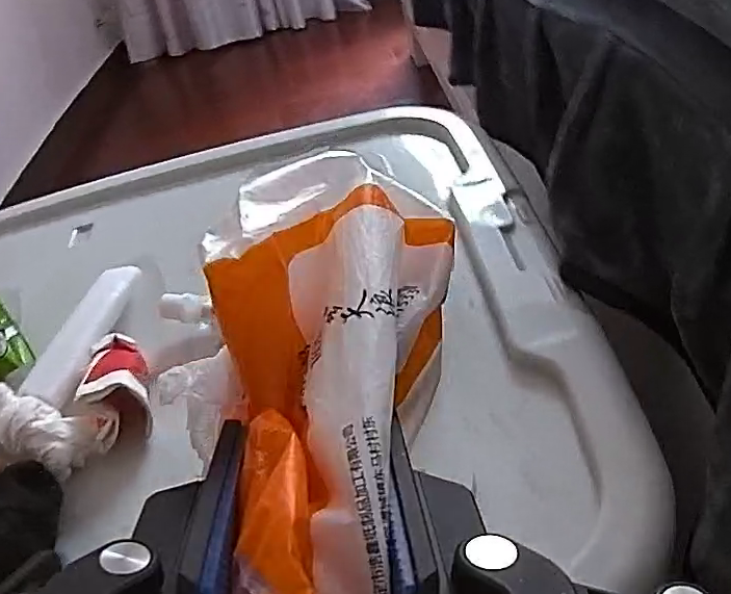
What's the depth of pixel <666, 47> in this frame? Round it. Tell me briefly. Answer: In camera coordinates, pixel <666, 47> has a depth of 10in.
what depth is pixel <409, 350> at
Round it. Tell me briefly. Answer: The camera sees pixel <409, 350> at a depth of 5in.
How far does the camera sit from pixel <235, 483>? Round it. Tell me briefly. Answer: Along the camera's viewing axis, pixel <235, 483> is 4in out.
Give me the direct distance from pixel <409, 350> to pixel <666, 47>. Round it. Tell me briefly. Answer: In the real scene, pixel <409, 350> and pixel <666, 47> are separated by 9in, point to point.
